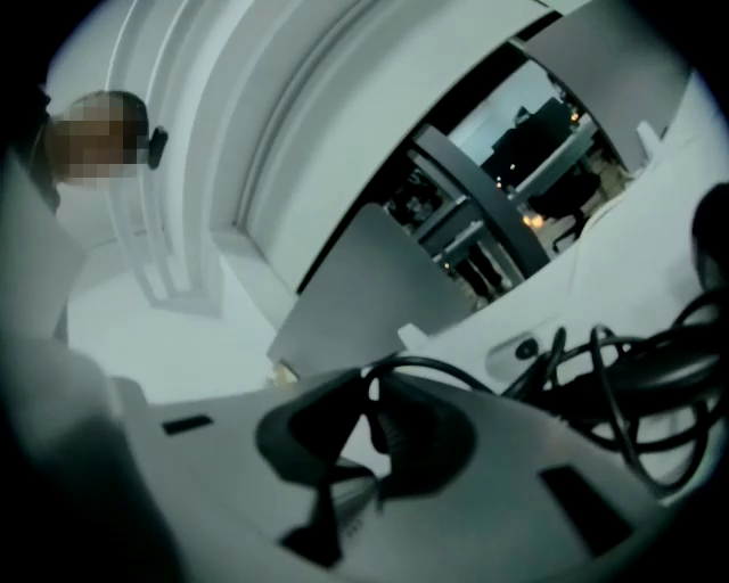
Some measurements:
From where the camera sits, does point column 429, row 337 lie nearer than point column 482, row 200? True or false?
True.
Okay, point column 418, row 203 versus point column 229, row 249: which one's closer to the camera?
Point column 418, row 203.
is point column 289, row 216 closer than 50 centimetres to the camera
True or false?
False.
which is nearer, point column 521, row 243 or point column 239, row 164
Point column 521, row 243.
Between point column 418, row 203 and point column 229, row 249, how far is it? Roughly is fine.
98 centimetres.
